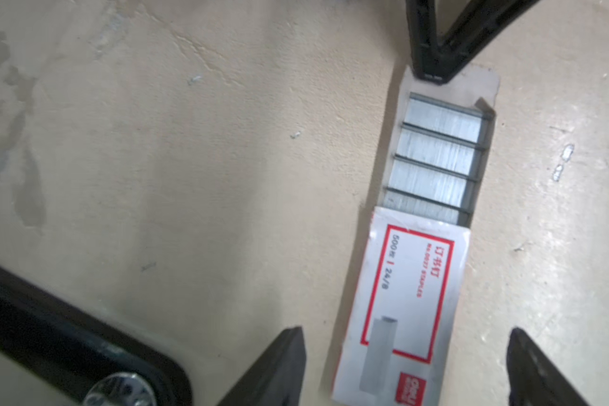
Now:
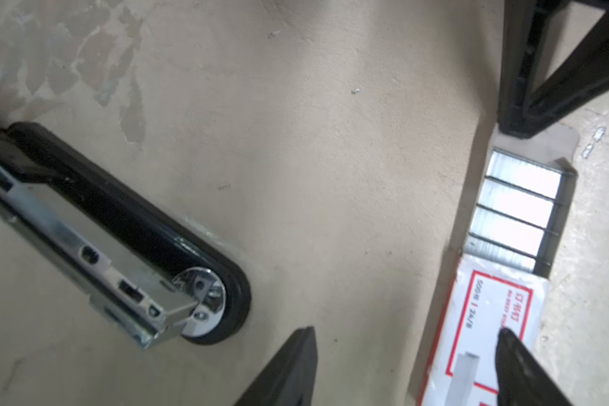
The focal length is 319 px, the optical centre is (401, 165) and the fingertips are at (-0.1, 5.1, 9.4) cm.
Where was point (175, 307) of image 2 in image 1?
out of view
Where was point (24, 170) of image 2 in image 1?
out of view
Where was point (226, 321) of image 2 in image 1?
out of view
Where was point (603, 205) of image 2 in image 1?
[581, 231]
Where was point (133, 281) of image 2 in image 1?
out of view
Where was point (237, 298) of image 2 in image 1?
[171, 404]
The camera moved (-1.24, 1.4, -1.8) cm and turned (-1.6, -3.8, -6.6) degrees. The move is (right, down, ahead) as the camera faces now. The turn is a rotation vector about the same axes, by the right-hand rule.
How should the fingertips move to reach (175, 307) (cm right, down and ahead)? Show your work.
Match in image 1: out of view, so can't triangulate
Depth: about 12.4 cm
Right of the camera: about -8.8 cm
Down from the camera: about 5.2 cm
Offset = (right, down, depth) - fingertips = (-8.8, 5.2, 12.4) - (-0.1, 5.1, 9.4) = (-8.7, 0.1, 3.0) cm
Would closing now pinch that exact spot? no
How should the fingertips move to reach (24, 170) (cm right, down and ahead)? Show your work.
Match in image 1: out of view, so can't triangulate
Depth: about 14.0 cm
Right of the camera = (x - centre x) * depth / focal length = (24 - 401) * 14.0 / 319 = -16.5 cm
Down from the camera = (y - centre y) * depth / focal length = (170 - 165) * 14.0 / 319 = 0.2 cm
Offset = (right, down, depth) - fingertips = (-16.5, 0.2, 14.0) - (-0.1, 5.1, 9.4) = (-16.4, -4.9, 4.6) cm
Would closing now pinch that exact spot? no
